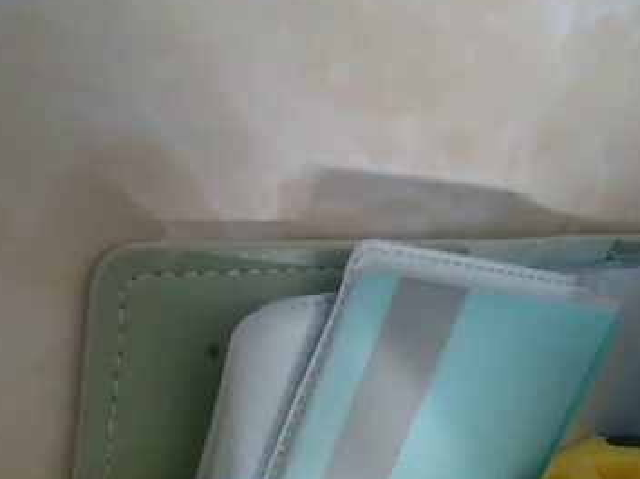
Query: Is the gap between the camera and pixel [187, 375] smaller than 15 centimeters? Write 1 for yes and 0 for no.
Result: 1
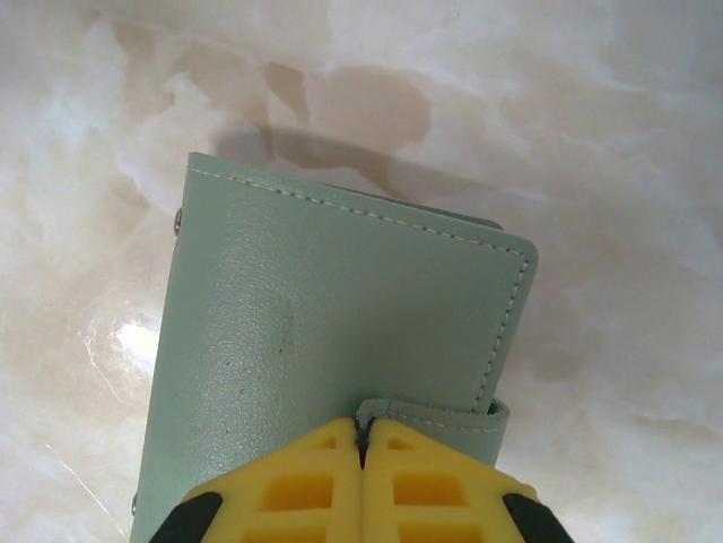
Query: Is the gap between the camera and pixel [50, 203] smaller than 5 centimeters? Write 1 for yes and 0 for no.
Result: 0
